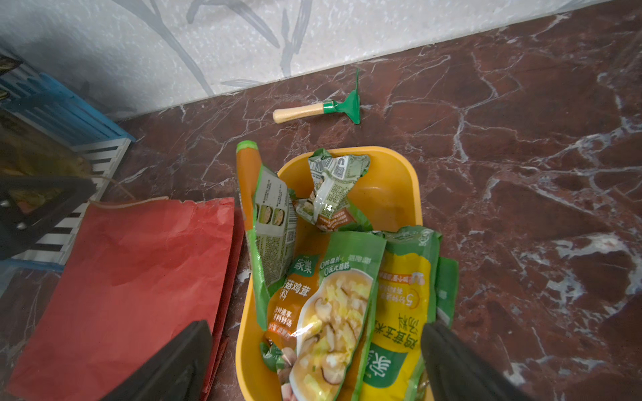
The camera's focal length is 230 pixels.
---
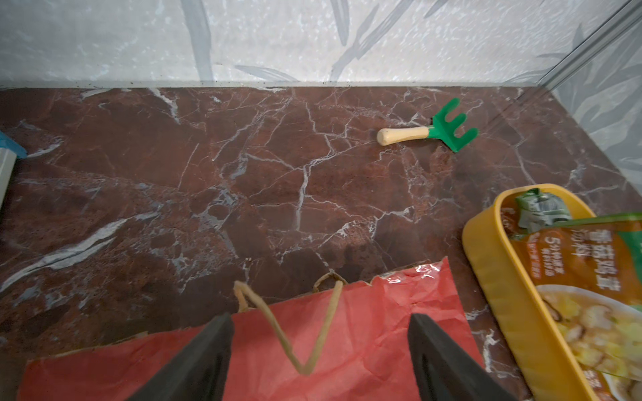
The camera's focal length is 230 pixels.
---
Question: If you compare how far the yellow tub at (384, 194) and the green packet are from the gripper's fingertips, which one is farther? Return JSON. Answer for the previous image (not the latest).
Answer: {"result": "yellow tub"}

